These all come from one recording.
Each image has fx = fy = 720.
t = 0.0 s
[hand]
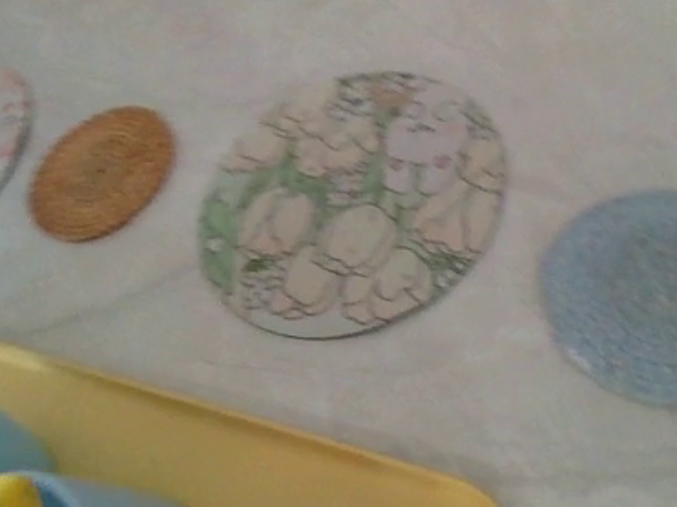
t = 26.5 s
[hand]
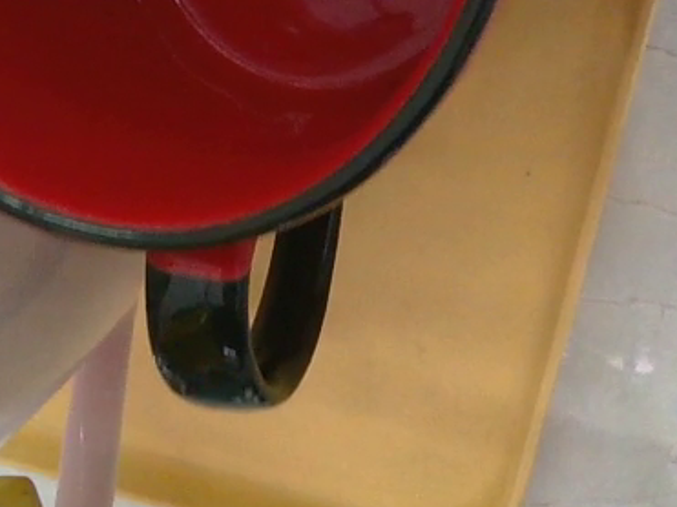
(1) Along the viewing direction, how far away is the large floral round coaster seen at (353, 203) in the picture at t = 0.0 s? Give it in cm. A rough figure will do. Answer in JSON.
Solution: {"estimate_cm": 40}
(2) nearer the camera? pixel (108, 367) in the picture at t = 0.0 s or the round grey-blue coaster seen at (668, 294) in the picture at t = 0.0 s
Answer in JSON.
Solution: {"estimate": "round grey-blue coaster seen at (668, 294) in the picture at t = 0.0 s"}
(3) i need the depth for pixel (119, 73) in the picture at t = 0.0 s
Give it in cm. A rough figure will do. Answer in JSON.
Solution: {"estimate_cm": 54}
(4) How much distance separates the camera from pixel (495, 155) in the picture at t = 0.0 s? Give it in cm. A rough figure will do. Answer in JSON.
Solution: {"estimate_cm": 39}
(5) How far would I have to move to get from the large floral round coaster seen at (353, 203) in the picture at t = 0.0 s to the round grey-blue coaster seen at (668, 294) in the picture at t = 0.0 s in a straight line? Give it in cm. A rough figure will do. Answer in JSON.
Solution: {"estimate_cm": 17}
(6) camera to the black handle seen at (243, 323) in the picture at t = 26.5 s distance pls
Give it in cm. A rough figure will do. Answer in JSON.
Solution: {"estimate_cm": 10}
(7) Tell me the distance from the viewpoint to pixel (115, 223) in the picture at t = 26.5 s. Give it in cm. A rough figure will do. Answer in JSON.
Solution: {"estimate_cm": 9}
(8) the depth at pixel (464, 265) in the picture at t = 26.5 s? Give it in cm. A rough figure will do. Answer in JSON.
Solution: {"estimate_cm": 16}
